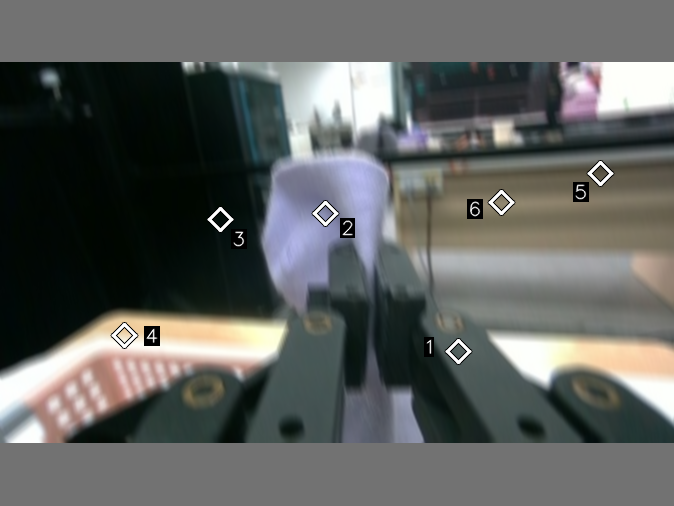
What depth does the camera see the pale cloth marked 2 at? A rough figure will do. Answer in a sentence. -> From where the picture was taken, the pale cloth marked 2 is about 12 centimetres away.
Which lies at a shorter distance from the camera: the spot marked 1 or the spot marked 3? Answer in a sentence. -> Out of the spot marked 1 and the spot marked 3, closest to the camera is the spot marked 1.
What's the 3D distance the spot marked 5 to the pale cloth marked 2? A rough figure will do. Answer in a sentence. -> Between the spot marked 5 and the pale cloth marked 2, the distance is 150 centimetres.
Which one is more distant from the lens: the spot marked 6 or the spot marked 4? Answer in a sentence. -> As for the spot marked 6 and the spot marked 4, the farther away is the spot marked 6.
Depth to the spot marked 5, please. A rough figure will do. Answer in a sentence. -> The camera sees the spot marked 5 at a depth of 124 centimetres.
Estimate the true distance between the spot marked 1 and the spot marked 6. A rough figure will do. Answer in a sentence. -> A string stretched from the spot marked 1 to the spot marked 6 would measure 146 centimetres.
